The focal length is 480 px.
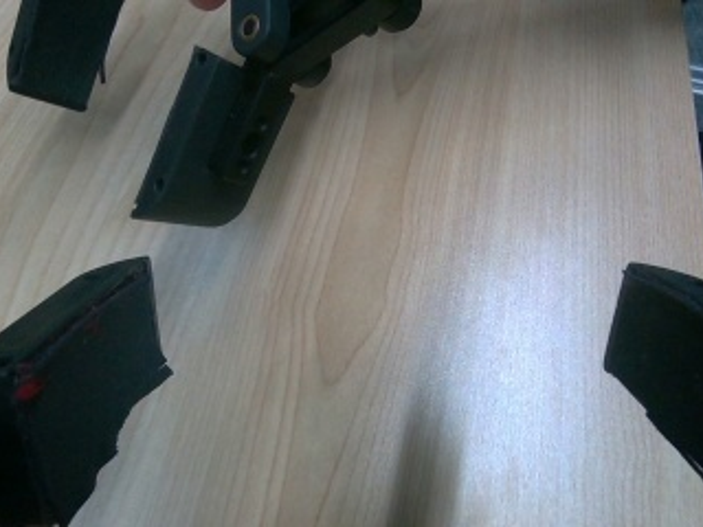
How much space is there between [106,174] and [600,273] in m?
0.19

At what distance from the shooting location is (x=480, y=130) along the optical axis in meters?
0.20

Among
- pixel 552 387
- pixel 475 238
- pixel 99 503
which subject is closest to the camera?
pixel 99 503

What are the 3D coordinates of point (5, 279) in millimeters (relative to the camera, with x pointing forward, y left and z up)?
(162, 121, -6)

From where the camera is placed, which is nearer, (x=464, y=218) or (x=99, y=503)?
(x=99, y=503)

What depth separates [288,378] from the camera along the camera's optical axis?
0.15m

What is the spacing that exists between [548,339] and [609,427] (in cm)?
3.2

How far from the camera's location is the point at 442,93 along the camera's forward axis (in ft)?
0.69

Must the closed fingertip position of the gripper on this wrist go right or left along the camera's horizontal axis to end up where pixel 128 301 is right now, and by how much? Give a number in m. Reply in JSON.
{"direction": "left", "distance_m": 0.041}

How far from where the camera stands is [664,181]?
7.60 inches

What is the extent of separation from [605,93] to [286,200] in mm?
150

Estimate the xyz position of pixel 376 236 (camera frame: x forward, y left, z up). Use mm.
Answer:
(176, -9, 10)

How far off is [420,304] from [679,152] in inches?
5.20

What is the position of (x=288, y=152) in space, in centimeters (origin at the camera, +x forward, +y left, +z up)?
(19.1, 2.5, 4.5)

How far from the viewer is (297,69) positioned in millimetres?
102

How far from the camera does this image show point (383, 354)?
0.513 feet

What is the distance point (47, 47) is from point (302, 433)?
14.3cm

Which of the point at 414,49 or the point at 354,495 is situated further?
the point at 414,49

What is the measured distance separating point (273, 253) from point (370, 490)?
0.276ft

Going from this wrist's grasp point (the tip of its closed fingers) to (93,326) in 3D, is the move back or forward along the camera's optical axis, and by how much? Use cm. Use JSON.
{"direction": "back", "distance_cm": 5.2}

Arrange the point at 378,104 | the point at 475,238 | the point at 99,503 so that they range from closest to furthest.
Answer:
the point at 99,503
the point at 475,238
the point at 378,104

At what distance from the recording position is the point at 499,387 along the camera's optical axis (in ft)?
0.50

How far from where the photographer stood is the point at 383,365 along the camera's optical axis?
15.5 centimetres

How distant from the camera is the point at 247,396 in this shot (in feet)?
0.49

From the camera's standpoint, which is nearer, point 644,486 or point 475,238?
point 644,486

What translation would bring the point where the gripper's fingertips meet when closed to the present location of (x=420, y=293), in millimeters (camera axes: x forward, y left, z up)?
(53, -18, -3)

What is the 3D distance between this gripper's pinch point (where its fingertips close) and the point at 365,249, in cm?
6.1
